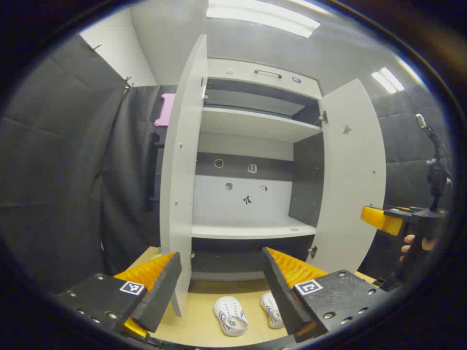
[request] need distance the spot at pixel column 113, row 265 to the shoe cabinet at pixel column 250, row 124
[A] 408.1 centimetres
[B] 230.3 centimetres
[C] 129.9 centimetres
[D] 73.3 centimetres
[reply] [C] 129.9 centimetres
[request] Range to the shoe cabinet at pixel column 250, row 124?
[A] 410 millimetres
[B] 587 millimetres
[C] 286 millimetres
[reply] [B] 587 millimetres
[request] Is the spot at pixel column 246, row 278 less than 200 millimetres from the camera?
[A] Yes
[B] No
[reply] [B] No
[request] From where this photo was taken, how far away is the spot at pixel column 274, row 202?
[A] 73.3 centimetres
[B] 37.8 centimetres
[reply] [A] 73.3 centimetres
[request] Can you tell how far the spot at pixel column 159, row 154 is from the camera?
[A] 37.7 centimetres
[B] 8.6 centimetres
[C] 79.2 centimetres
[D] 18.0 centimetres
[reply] [C] 79.2 centimetres
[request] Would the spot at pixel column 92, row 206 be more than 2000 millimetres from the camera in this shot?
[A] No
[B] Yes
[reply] [A] No
